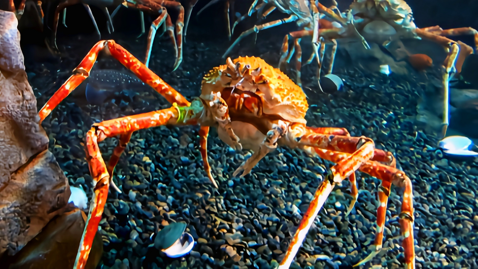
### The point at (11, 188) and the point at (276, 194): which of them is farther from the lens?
The point at (276, 194)

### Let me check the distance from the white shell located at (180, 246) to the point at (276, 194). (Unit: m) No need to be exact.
Approximately 0.39 meters

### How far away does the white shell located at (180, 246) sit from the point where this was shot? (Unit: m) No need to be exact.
Approximately 0.82 meters

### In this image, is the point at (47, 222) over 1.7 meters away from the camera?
No

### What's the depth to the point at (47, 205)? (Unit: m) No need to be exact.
Approximately 0.71 meters

